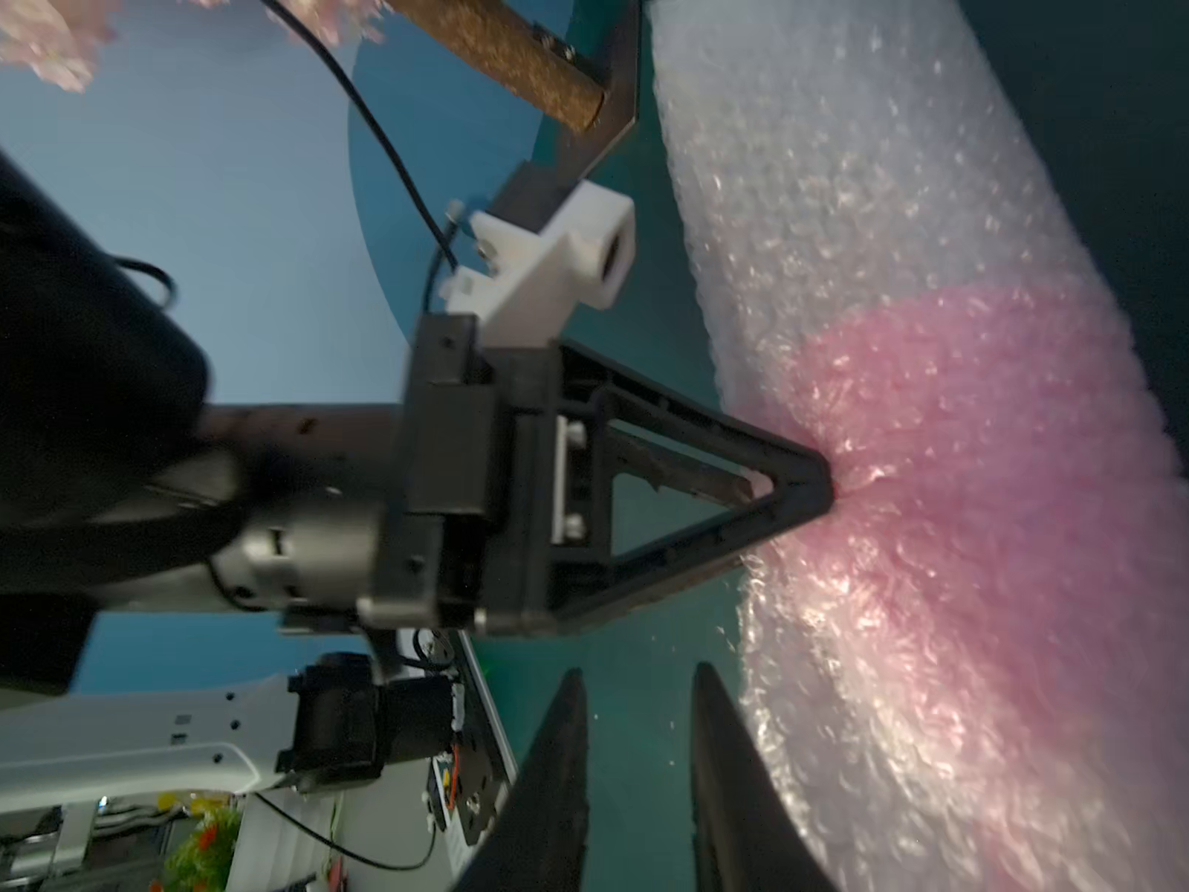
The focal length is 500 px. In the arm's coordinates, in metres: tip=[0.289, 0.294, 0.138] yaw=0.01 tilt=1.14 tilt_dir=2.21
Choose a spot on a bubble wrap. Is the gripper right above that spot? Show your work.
Bubble wrap: at (1016, 716)
Going straight down, the gripper lands at: (816, 697)
Error right in the picture ≈ 0.039 m
Error up in the picture ≈ 0.000 m
Picture right, in the arm's axes = (cos(yaw), sin(yaw)) = (cos(0.01), sin(0.01)) = (1.000, 0.010)
Picture up, in the arm's axes = (-sin(yaw), cos(yaw)) = (-0.010, 1.000)
Move = error right × picture right + error up × picture up = 0.039 × (1.000, 0.010) + 0.000 × (-0.010, 1.000) = (0.039, 0.000) m
Target = tip + move = (0.289, 0.294) + (0.039, 0.000) = (0.328, 0.294) m
Length of the move = √(0.039² + 0.000²) = 0.039 m
Lined up (within 0.02 m)? 0.039 ≥ 0.02, so no
